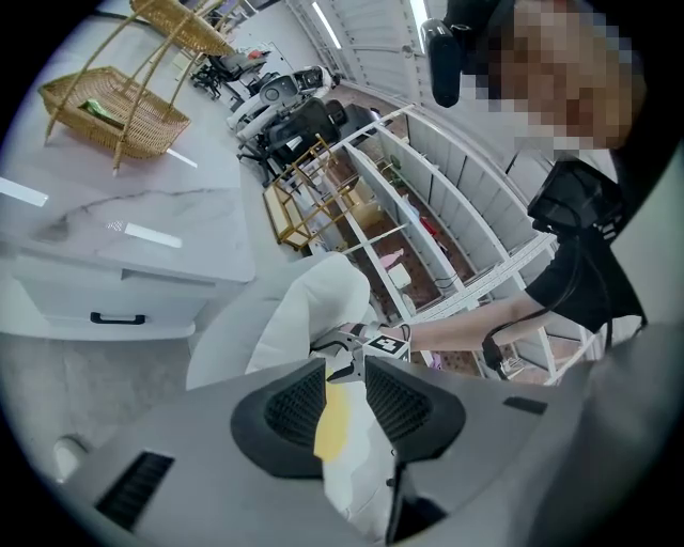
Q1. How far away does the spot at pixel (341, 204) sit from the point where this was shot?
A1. Somewhere near 1375 mm.

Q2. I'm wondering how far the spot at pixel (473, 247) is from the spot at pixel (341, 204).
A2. Close to 1273 mm.

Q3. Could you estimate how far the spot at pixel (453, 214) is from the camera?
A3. Estimated at 1268 mm.

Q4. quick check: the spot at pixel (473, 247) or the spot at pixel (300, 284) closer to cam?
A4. It looks like the spot at pixel (300, 284) is nearer.

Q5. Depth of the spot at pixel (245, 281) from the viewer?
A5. It's roughly 261 mm from the lens.

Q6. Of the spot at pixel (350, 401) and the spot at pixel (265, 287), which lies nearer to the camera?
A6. Pretty sure it's the spot at pixel (265, 287).

